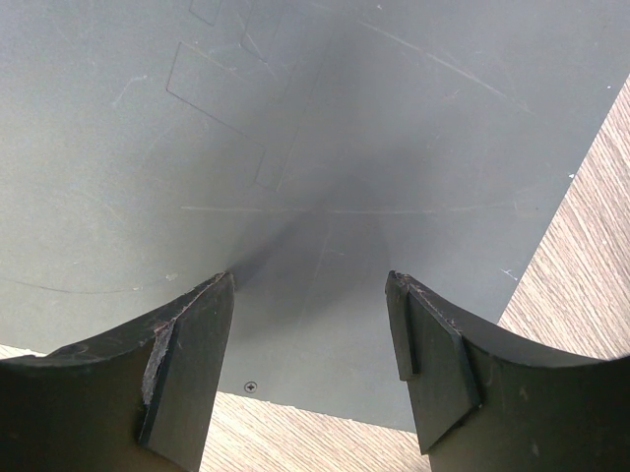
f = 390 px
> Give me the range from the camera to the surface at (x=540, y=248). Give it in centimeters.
22.3 centimeters
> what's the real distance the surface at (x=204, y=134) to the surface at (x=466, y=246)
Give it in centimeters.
11.6 centimeters
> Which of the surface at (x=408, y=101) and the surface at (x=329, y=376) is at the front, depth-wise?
the surface at (x=408, y=101)
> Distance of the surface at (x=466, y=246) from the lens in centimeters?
16.6 centimeters
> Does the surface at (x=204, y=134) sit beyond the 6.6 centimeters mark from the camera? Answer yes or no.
yes
